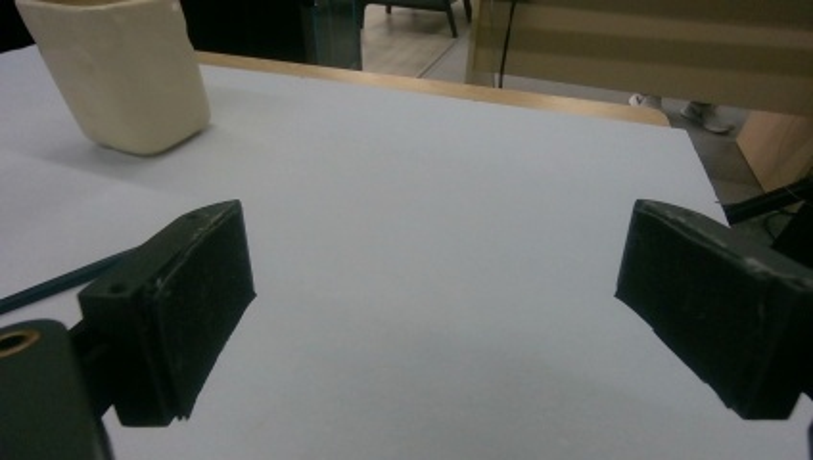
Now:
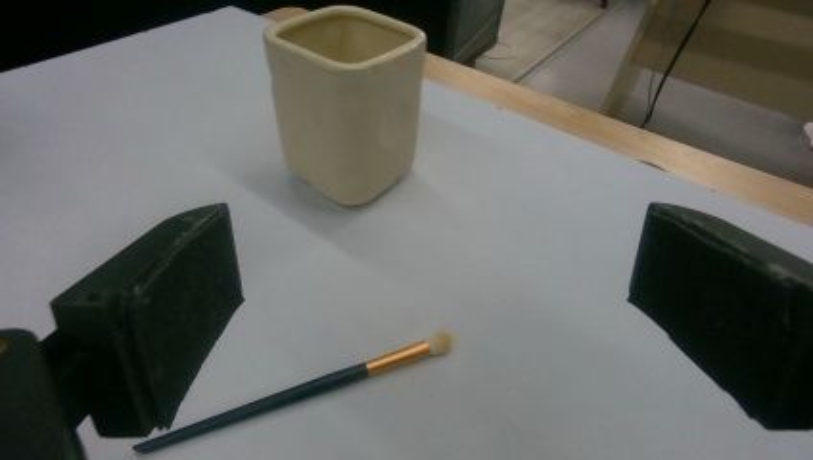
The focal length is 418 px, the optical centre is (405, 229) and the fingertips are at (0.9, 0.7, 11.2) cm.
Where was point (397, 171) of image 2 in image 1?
[192, 122]
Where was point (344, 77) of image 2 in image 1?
[88, 19]
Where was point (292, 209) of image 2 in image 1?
[91, 167]
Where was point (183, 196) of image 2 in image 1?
out of view
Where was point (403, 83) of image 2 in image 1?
[165, 33]
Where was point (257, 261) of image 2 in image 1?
[47, 209]
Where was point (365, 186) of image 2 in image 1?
[154, 129]
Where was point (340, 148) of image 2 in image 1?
[113, 92]
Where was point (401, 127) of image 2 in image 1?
[178, 76]
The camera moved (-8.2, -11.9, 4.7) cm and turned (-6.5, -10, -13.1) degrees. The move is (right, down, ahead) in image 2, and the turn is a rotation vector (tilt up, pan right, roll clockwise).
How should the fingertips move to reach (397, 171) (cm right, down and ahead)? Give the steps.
Match in image 1: (192, 122)
Lens distortion: small
With the camera's turn undone = (192, 122) rotated by (6.5, 10, 13.1) degrees = (304, 42)
Parallax in y = 42 - 171 = -129 px
Pixels from centre = 42 - 229 = -187 px
Depth = (focal length · move down - pixels from centre · move ahead) / parallax = (418 · (-11.9) - (-187) · 4.7) / (-129) = (-4974.2 - (-878.9)) / (-129) = -4095.3 / (-129) = 31.7 cm
Right of the camera = (x - centre x) · depth / focal length = (397 - 405) · 31.7 / 418 = -0.6 cm
Down from the camera = (y - centre y) · depth / focal length = (171 - 229) · 31.7 / 418 = -4.4 cm
Offset = (right, down, depth) - fingertips = (-0.6, -4.4, 31.7) - (0.9, 0.7, 11.2) = (-1.5, -5.1, 20.5) cm
Would the fingertips close on that exact spot? no
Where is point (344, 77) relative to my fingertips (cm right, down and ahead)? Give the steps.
Match in image 1: (88, 19)
Lens distortion: small
With the camera's turn undone = (88, 19) rotated by (6.5, 10, 13.1) degrees = (229, -77)
Parallax in y = -77 - 77 = -154 px
Pixels from centre = -77 - 229 = -306 px
Depth = (focal length · move down - pixels from centre · move ahead) / parallax = (418 · (-11.9) - (-306) · 4.7) / (-154) = (-4974.2 - (-1438.2)) / (-154) = -3536 / (-154) = 23.0 cm
Right of the camera = (x - centre x) · depth / focal length = (344 - 405) · 23.0 / 418 = -3.4 cm
Down from the camera = (y - centre y) · depth / focal length = (77 - 229) · 23.0 / 418 = -8.4 cm
Offset = (right, down, depth) - fingertips = (-3.4, -8.4, 23.0) - (0.9, 0.7, 11.2) = (-4.3, -9.1, 11.8) cm
Would the fingertips close on that exact spot? no
